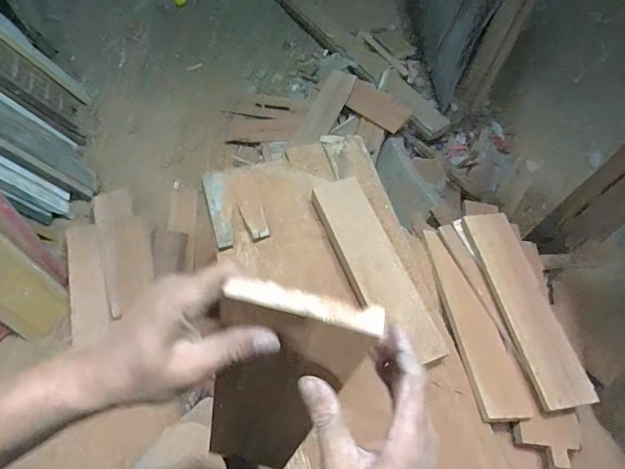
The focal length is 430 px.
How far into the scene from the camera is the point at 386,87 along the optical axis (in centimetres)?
181.1

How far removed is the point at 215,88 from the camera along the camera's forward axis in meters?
2.007

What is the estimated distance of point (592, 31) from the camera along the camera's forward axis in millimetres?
1931

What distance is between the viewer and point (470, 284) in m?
1.000

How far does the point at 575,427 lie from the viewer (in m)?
0.840

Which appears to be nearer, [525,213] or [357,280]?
[357,280]

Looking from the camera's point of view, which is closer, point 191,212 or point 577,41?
point 191,212

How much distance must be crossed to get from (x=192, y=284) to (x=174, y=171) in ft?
5.306

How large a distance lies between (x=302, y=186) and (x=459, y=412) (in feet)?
1.898

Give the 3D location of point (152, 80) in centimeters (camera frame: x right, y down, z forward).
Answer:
(-74.8, -71.6, 200.7)

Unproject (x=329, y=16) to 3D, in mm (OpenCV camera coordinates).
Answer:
(91, -1191, 2346)

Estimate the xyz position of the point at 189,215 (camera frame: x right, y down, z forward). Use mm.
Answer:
(-475, -73, 1667)

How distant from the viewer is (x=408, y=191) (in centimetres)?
168.6

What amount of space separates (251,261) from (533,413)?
0.639m

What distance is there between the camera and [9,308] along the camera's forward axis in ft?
4.515

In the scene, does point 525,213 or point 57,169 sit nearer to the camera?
point 57,169

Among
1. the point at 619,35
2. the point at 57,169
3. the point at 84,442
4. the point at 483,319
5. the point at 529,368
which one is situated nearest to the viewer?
the point at 529,368

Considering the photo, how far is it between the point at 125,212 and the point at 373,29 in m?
1.581

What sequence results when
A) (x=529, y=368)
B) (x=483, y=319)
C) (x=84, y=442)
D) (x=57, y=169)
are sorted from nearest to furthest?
(x=529, y=368), (x=483, y=319), (x=84, y=442), (x=57, y=169)

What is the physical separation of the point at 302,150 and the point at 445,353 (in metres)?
0.602

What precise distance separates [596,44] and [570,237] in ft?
4.281

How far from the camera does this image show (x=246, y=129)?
6.066 ft

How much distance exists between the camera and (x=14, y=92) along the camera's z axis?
153.5 cm
